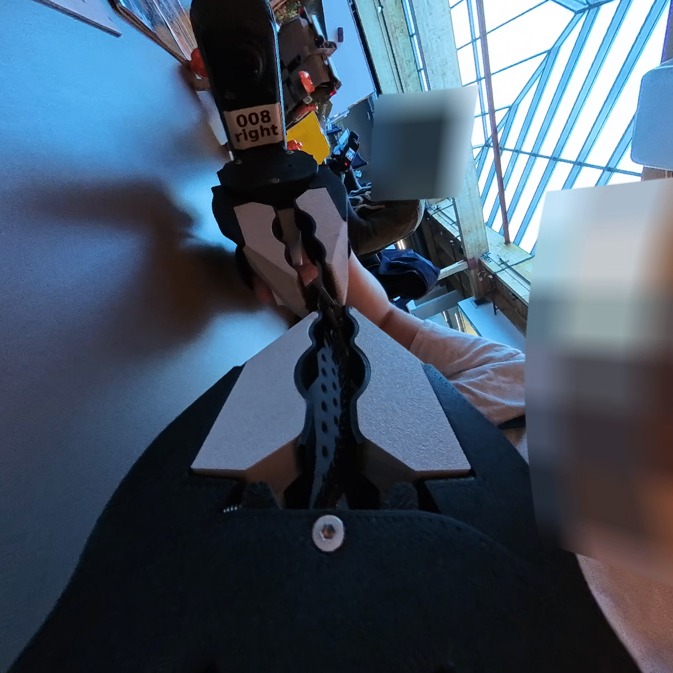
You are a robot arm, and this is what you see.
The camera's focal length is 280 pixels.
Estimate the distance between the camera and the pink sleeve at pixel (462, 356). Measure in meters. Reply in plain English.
The photo places the pink sleeve at pixel (462, 356) at a depth of 0.443m.
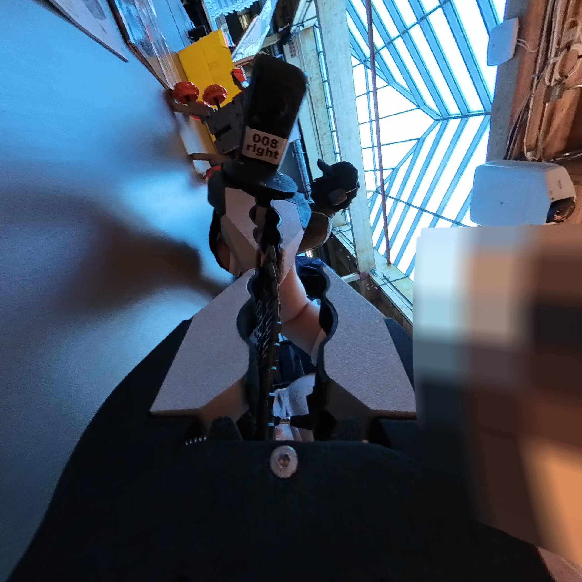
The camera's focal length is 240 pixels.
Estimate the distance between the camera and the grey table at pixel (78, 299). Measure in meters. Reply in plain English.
The photo places the grey table at pixel (78, 299) at a depth of 0.106m.
